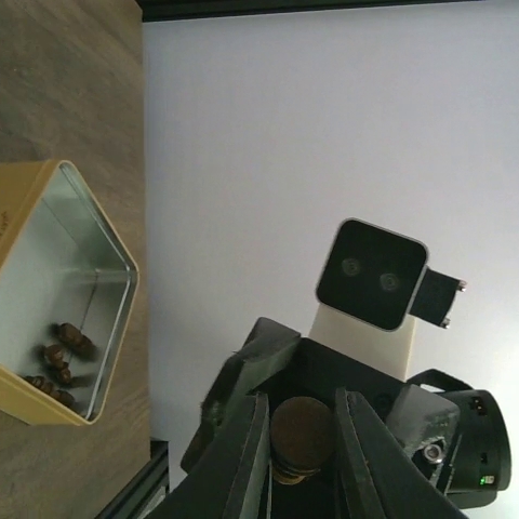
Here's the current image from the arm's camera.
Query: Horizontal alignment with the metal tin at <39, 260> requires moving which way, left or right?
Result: left
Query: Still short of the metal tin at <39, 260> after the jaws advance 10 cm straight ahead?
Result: Yep.
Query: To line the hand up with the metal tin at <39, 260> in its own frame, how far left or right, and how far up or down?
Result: Left 25.2 cm; down 9.6 cm.
